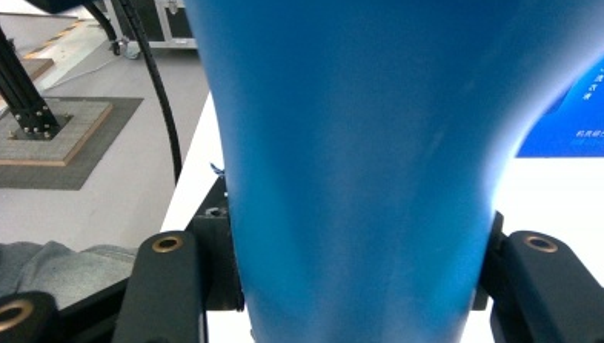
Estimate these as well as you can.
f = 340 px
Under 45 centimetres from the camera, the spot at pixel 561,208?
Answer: yes
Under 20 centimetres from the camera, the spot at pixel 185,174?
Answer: no
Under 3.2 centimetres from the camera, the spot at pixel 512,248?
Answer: no
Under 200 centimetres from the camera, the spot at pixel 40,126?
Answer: yes
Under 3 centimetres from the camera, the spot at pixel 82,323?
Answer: no
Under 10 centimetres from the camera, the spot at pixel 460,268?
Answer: yes
